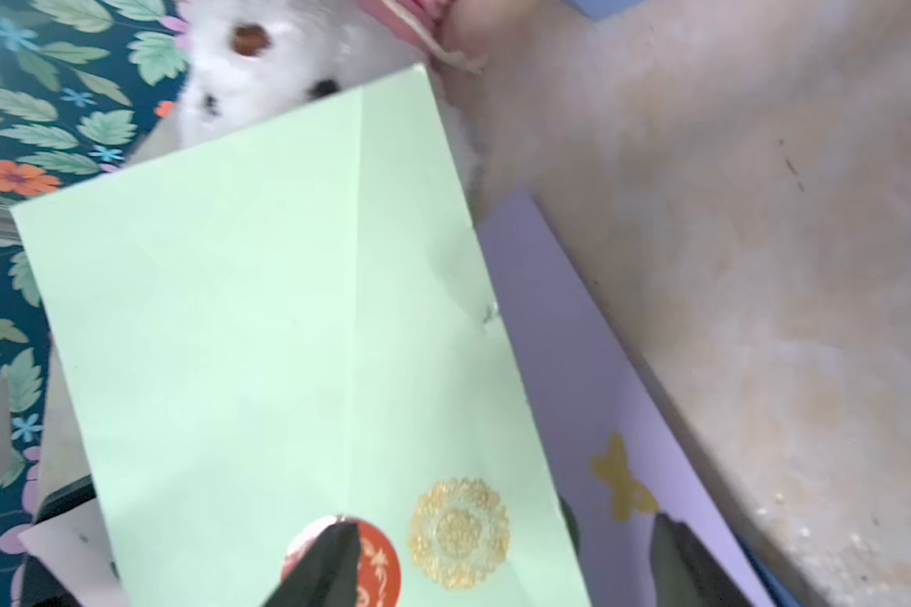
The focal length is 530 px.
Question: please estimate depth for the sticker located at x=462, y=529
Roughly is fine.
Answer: 0.13 metres

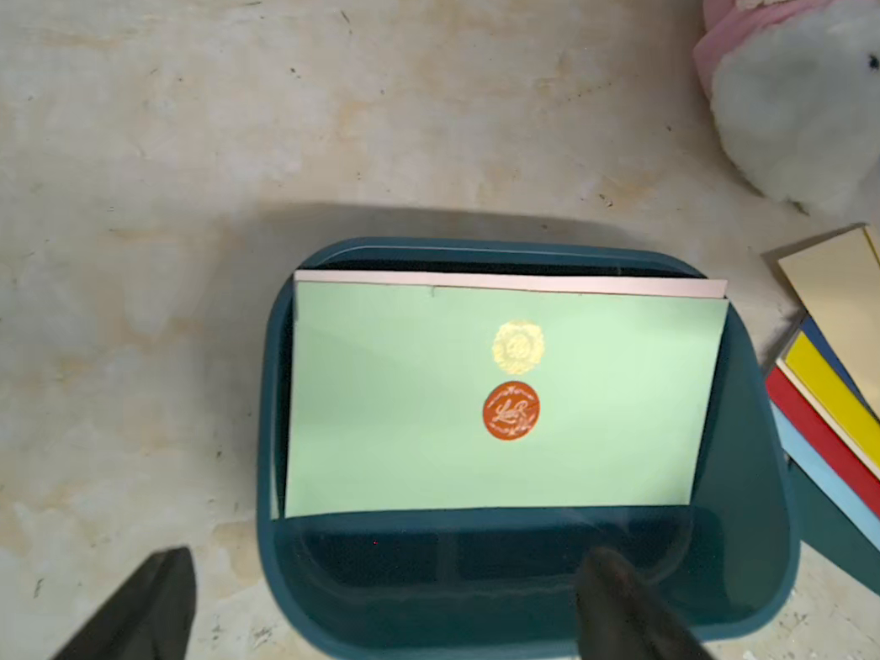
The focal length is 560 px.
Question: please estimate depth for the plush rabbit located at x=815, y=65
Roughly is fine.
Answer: 0.34 metres

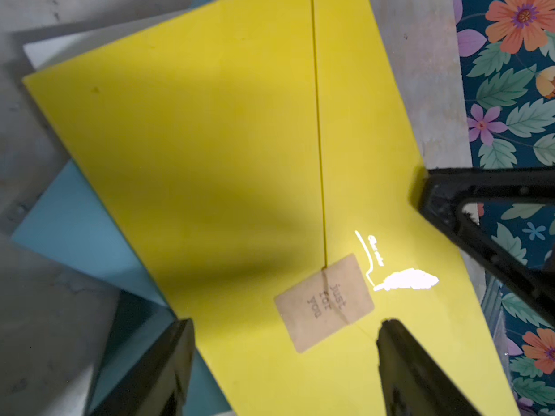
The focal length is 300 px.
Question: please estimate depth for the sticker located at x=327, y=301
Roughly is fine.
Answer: 0.12 metres

